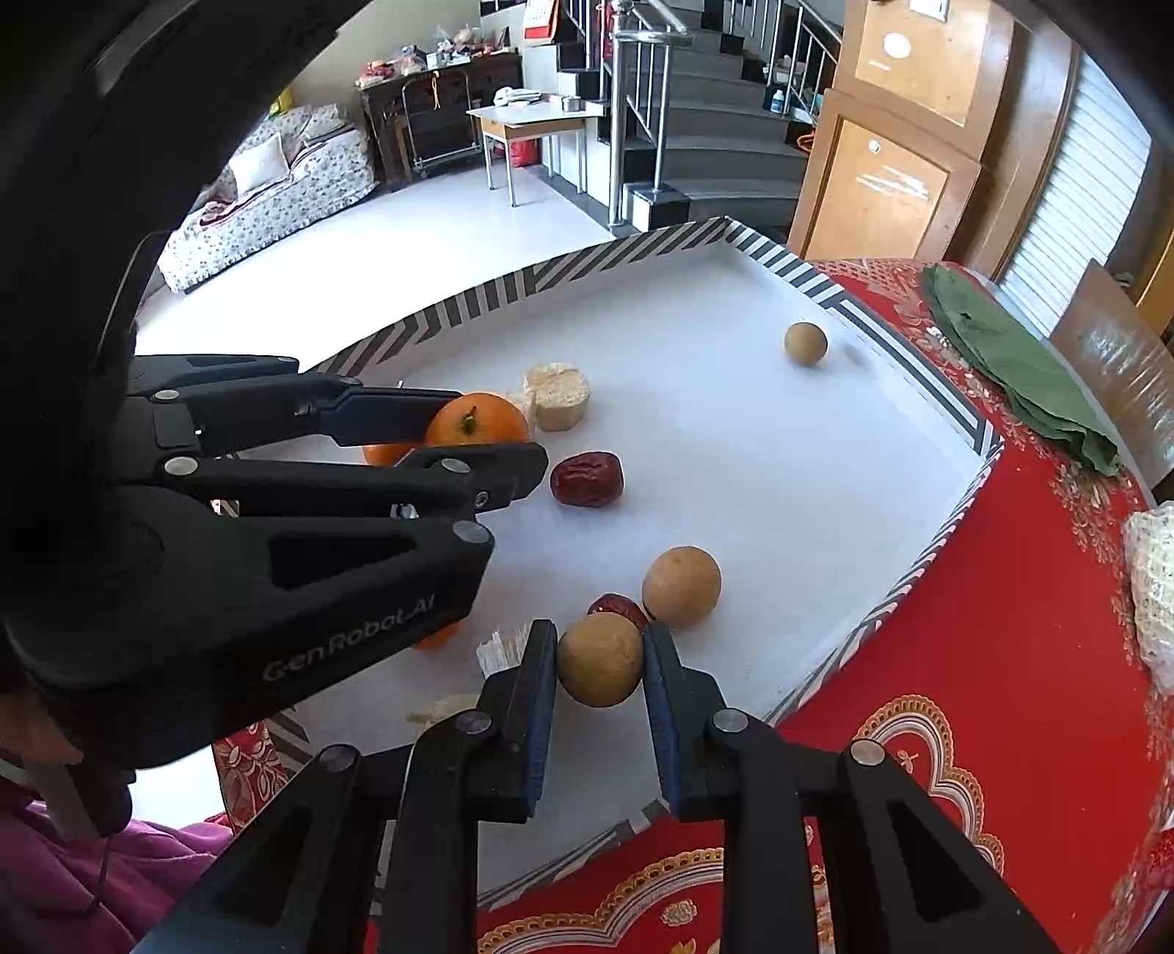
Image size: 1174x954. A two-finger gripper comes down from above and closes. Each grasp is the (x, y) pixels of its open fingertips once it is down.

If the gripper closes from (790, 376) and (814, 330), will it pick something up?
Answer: Yes

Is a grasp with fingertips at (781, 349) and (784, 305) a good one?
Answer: No

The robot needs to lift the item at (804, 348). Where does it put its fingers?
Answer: [[760, 334], [841, 372]]

